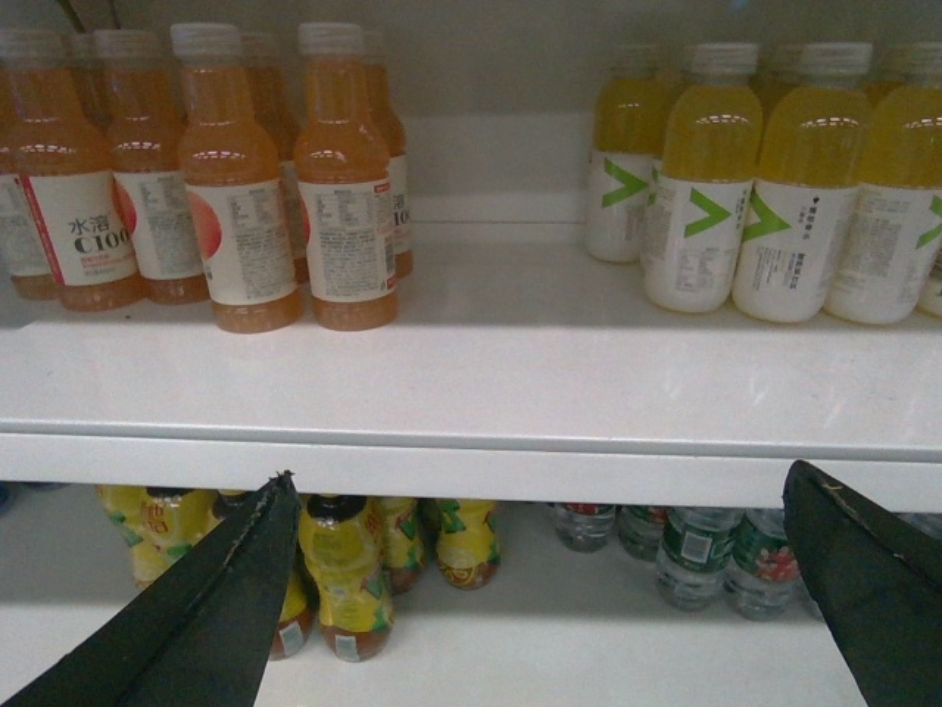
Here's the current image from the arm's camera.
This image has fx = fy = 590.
For the fingertips to be even with the bottle at column 227, row 153, the arm must advance 12.7 inches.
The bottle at column 227, row 153 is positioned to the gripper's left.
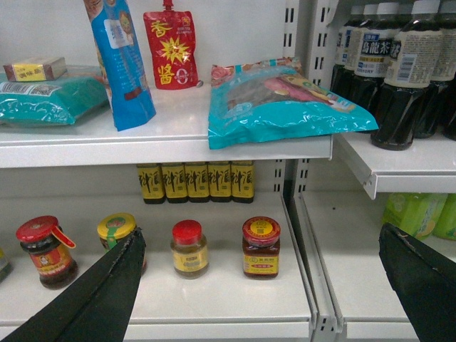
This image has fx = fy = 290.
For the fingertips to be even with the bottle at column 415, row 51, the arm must advance 13.8 inches.
The bottle at column 415, row 51 is positioned to the gripper's right.
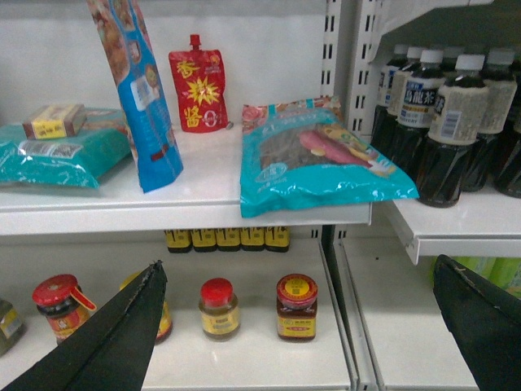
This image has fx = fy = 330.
For the fingertips to be even with the teal noodle packet at column 304, row 162, the arm must advance 11.9 inches.
The teal noodle packet at column 304, row 162 is positioned to the gripper's right.
